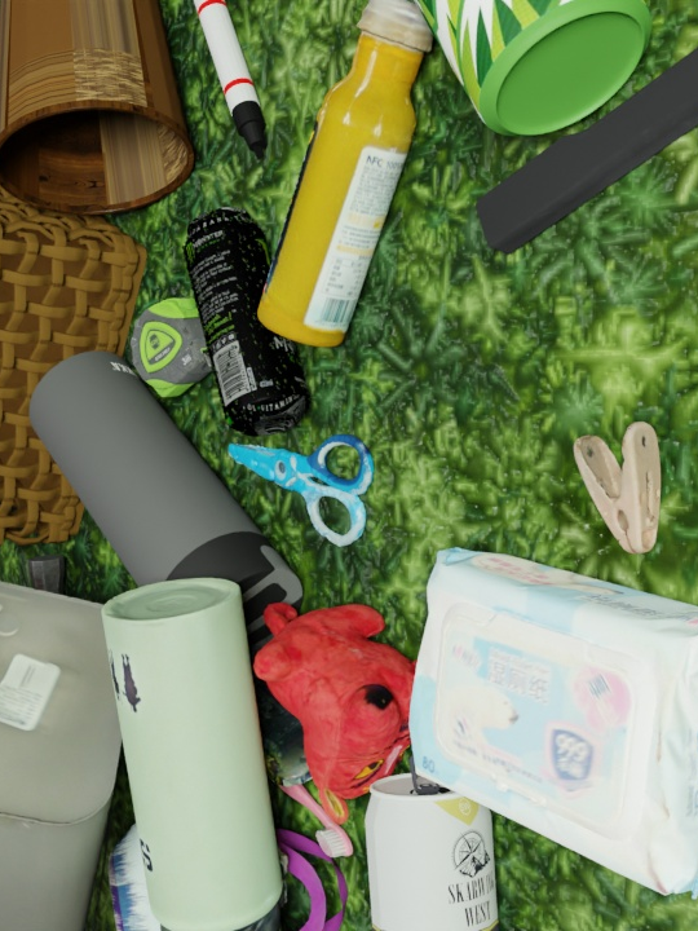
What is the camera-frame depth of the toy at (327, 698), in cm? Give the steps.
Edges: (271, 603), (365, 792)
Physical size parallel to the image plane ≈ 11.8 cm
Size in pixels = √((365 − 271)² + (792 − 603)²) = 211 px
Focal length ≈ 1190 px
Depth = focal length × physical size / size in pixels = 1190 × 11.8 / 211 = 66.5 cm
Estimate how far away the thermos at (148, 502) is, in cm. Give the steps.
Edges: (50, 369), (265, 642)
Physical size parallel to the image plane ≈ 22.7 cm
Size in pixels = √((265 − 50)² + (642 − 369)²) = 347 px
Depth = focal length × physical size / size in pixels = 1190 × 22.7 / 347 = 77.8 cm
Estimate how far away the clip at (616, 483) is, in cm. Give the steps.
Edges: (601, 438), (632, 554)
Physical size parallel to the image plane ≈ 5.5 cm
Size in pixels = √((632 − 601)² + (554 − 438)²) = 120 px
Depth = focal length × physical size / size in pixels = 1190 × 5.5 / 120 = 54.5 cm
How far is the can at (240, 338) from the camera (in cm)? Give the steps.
Edges: (212, 210), (275, 432)
Physical size parallel to the image plane ≈ 14.1 cm
Size in pixels = √((275 − 212)² + (432 − 210)²) = 231 px
Depth = focal length × physical size / size in pixels = 1190 × 14.1 / 231 = 72.6 cm
